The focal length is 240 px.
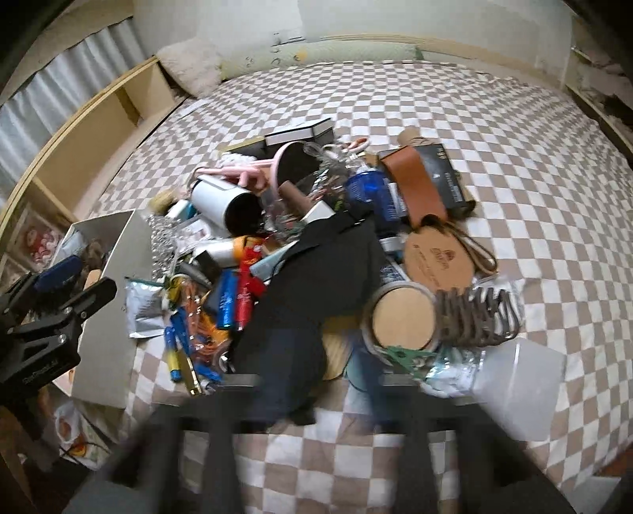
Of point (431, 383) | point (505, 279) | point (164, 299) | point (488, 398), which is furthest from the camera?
point (164, 299)

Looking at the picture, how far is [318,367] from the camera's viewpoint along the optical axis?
0.673 ft

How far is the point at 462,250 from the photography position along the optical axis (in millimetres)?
263

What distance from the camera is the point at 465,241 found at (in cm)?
26.3

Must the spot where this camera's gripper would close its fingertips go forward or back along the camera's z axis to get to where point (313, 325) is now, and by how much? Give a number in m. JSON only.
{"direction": "forward", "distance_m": 0.089}

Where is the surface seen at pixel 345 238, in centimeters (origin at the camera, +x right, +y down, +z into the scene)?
(2.5, -3.2, 23.2)

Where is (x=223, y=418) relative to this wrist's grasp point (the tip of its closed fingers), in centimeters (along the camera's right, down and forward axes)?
(-2.9, 0.6, -7.2)

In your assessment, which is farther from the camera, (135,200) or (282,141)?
(135,200)

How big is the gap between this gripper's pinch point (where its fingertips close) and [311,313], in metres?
0.09

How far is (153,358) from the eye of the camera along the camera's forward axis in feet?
0.95

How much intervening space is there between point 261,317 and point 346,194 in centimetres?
16.1

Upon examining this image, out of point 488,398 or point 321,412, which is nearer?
point 488,398

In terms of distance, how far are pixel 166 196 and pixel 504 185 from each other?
65.7 cm

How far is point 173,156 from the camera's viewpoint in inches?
21.68

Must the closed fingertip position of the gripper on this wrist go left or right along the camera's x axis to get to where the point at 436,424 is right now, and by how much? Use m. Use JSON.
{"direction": "right", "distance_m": 0.031}

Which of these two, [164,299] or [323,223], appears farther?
[164,299]

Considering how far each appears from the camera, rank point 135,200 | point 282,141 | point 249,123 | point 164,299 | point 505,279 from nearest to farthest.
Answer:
point 505,279, point 164,299, point 282,141, point 135,200, point 249,123

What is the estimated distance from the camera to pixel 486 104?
459mm

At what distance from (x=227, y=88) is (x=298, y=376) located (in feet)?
3.54

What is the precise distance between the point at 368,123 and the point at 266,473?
24.79 inches

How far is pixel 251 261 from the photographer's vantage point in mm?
314

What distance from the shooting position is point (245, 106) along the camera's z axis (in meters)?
0.63

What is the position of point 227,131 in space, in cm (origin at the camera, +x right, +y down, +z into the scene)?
(-25.2, -39.0, 56.0)

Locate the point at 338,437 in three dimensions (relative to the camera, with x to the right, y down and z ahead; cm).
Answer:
(2.1, 17.1, 21.0)

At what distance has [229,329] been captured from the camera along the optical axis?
256 mm

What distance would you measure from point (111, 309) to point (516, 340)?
48.2 cm

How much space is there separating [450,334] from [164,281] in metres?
0.37
